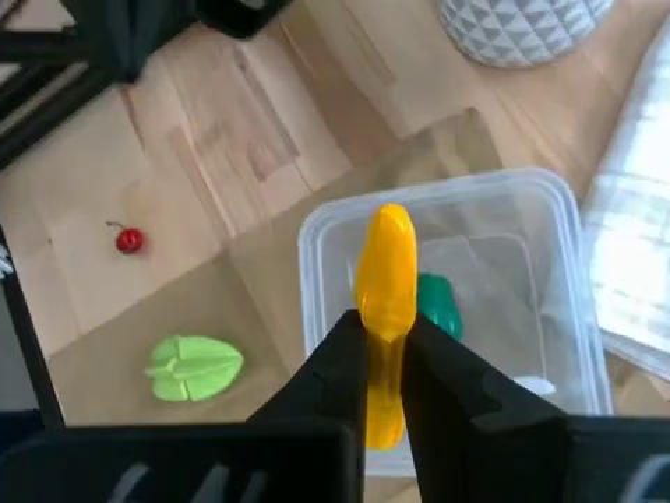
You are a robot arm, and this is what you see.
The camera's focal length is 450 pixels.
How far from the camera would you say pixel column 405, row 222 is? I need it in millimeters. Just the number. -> 90
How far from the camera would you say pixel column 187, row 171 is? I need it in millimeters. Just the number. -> 419
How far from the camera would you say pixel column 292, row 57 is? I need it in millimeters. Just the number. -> 403
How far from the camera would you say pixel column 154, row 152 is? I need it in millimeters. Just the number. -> 433
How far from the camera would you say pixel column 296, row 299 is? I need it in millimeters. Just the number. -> 368
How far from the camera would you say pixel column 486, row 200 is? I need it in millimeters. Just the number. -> 294
